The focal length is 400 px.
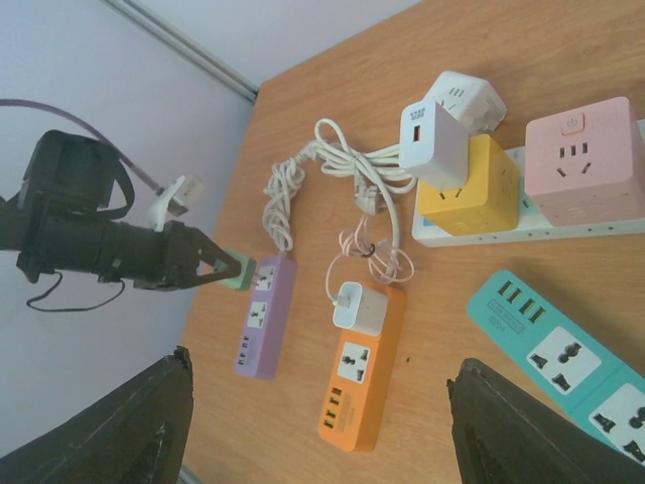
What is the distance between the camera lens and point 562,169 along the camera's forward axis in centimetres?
25.1

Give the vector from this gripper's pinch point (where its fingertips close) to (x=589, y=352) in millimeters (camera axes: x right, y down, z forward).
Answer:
(176, 41, 162)

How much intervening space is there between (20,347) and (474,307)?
0.649 meters

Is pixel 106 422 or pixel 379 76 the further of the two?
pixel 379 76

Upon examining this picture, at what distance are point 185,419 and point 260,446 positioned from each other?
17.40 inches

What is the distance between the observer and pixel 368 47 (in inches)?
23.75

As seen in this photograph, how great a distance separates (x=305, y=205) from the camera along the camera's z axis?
57.8 centimetres

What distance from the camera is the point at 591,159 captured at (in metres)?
0.241

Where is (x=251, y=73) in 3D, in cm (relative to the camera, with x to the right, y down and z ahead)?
(-14.2, -34.5, 82.0)

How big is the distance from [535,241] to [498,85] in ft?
0.599

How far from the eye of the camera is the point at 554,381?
264 mm

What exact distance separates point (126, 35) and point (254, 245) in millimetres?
449

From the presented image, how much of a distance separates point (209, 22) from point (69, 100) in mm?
274

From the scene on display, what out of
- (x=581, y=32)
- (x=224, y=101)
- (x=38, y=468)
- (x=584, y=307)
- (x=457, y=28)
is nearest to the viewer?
(x=38, y=468)

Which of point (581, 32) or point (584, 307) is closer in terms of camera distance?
point (584, 307)

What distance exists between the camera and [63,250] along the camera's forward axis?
35.5cm

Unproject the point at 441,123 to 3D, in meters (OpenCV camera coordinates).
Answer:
(0.085, -0.080, 0.275)

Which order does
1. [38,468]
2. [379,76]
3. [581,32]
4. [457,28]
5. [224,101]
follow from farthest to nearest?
1. [224,101]
2. [379,76]
3. [457,28]
4. [581,32]
5. [38,468]

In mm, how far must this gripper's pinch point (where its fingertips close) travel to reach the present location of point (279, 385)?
426

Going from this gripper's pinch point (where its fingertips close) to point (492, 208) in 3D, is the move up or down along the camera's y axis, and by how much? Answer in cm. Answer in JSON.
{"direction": "up", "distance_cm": 5.6}

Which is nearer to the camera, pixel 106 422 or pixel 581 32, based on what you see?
pixel 106 422

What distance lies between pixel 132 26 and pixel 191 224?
37.2cm

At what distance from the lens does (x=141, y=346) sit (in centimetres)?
71.1

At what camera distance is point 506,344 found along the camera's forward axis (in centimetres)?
29.4

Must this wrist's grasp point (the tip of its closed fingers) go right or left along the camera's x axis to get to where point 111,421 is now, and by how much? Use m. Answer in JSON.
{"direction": "left", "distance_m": 0.033}

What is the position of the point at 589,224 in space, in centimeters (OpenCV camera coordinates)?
(19.5, -1.1, 28.4)

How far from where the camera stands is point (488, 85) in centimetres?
36.2
